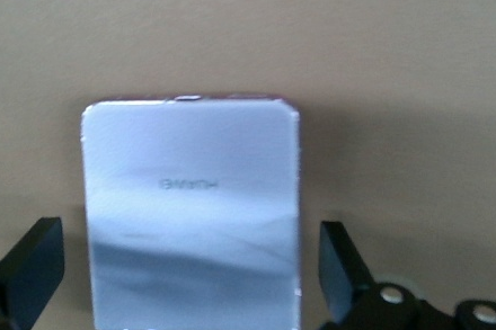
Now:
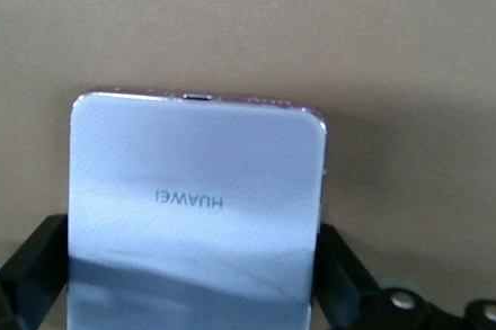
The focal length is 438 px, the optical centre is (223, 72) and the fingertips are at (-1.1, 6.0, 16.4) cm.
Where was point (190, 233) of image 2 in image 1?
[192, 213]
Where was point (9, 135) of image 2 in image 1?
[23, 139]
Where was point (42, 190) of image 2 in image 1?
[56, 188]
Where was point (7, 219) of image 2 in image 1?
[23, 212]
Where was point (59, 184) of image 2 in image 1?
[72, 181]
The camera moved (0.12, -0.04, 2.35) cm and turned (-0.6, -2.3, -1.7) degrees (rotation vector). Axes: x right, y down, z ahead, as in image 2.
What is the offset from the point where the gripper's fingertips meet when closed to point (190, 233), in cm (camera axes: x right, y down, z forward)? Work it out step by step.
In image 1: (192, 213)
Lens distortion: small
Without the rotation = (192, 213) rotated by (0.6, 2.3, 1.7) degrees = (206, 207)
Disparity in y = 207 - 233 = -26 px
Pixels from centre = 207 - 72 = 135 px
Depth = (focal length * move down - pixels from centre * move ahead) / disparity = (438 * (-0.04) - 135 * 2.35) / (-26) = (-17.52 - 317.25) / (-26) = -334.77 / (-26) = 12.9 cm
Right of the camera = (x - centre x) * depth / focal length = (190 - 223) * 12.9 / 438 = -1.0 cm
Down from the camera = (y - centre y) * depth / focal length = (233 - 72) * 12.9 / 438 = 4.7 cm
From the fingertips = (right, down, depth) - fingertips = (-1.0, 4.7, 12.9) - (-1.1, 6.0, 16.4) = (0.1, -1.3, -3.5) cm
Between the fingers? maybe
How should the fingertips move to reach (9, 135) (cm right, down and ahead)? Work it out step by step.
In image 1: (23, 139)
Lens distortion: small
Without the rotation = (23, 139) rotated by (0.6, 2.3, 1.7) degrees = (42, 128)
Disparity in x = 42 - 9 = 33 px
Pixels from centre = 42 - 223 = -181 px
Depth = (focal length * move right - pixels from centre * move ahead) / disparity = (438 * 0.12 - (-181) * 2.35) / 33 = (52.56 - (-425.35)) / 33 = 477.91 / 33 = 14.5 cm
Right of the camera = (x - centre x) * depth / focal length = (9 - 223) * 14.5 / 438 = -7.1 cm
Down from the camera = (y - centre y) * depth / focal length = (135 - 72) * 14.5 / 438 = 2.1 cm
From the fingertips = (right, down, depth) - fingertips = (-7.1, 2.1, 14.5) - (-1.1, 6.0, 16.4) = (-6.0, -3.9, -1.9) cm
Between the fingers? no
